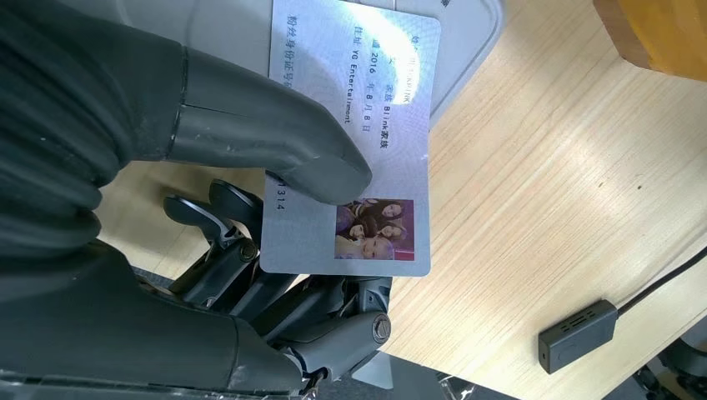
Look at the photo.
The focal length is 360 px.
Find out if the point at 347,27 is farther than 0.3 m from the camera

No

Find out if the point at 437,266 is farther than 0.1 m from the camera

Yes

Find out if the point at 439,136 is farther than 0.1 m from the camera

Yes

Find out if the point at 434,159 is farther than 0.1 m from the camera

Yes

